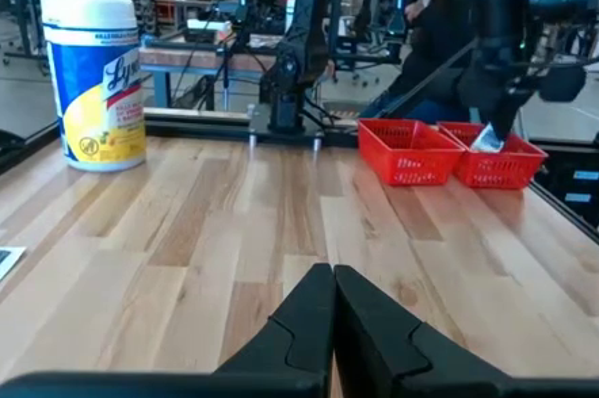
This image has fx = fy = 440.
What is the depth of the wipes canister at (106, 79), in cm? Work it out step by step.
True size ≈ 10.3 cm
Edge pixels: (53, 84), (140, 76)
Size in the image = √((140 - 53)² + (84 - 76)²) = 87 px
Depth = focal length · true size / size in the image = 440 · 10.3 / 87 = 52.1 cm
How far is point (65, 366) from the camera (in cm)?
29.4
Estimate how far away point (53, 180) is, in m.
0.553
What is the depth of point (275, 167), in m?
0.651
